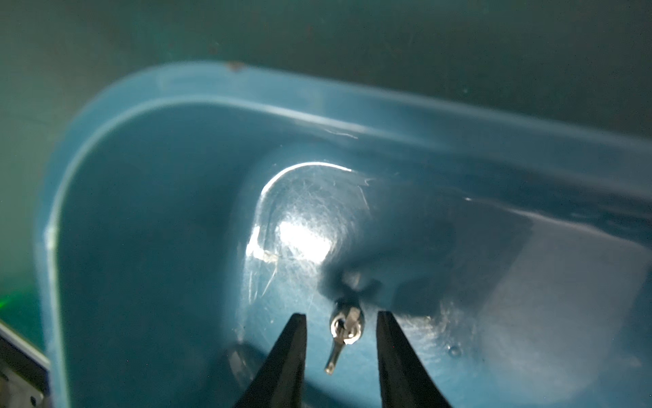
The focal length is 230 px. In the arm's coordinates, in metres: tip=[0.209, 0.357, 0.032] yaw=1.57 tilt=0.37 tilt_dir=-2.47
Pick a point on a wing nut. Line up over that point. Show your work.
Wing nut: pixel (345, 327)
Going straight down, the gripper lands at: (345, 305)
Offset right in the image ≈ 0.000 m
Offset up in the image ≈ -0.009 m
Image right, in the arm's axes = (cos(yaw), sin(yaw)) = (cos(1.57), sin(1.57)) = (0.001, 1.000)
Image up, in the arm's axes = (-sin(yaw), cos(yaw)) = (-1.000, 0.001)
Move = offset right × image right + offset up × image up = 0.000 × (0.001, 1.000) + (-0.009) × (-1.000, 0.001) = (0.009, 0.000) m
New position = tip + move = (0.209, 0.357) + (0.009, 0.000) = (0.218, 0.357) m
Distance to move = √(0.009² + 0.000²) = 0.009 m
Lined up already (within 0.02 m)? 0.009 < 0.02, so yes
